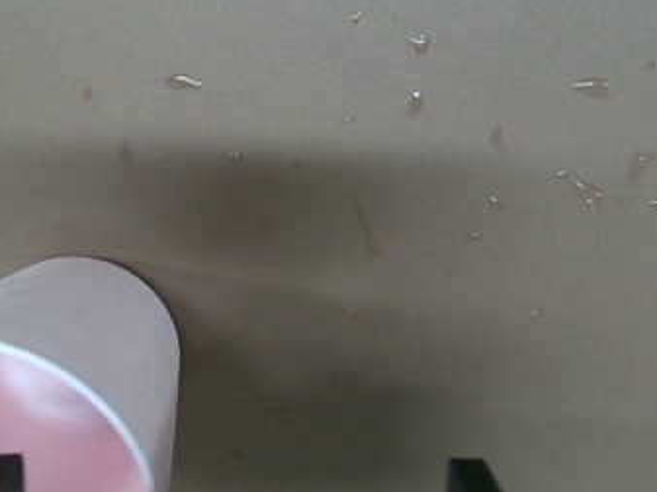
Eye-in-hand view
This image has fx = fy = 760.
- Can you tell how far the cup is from the camera? Reply in plain English.
- In this image, the depth of the cup is roughly 22.2 centimetres.
- Locate a scale with one point.
- I don't see the scale anywhere in the frame.
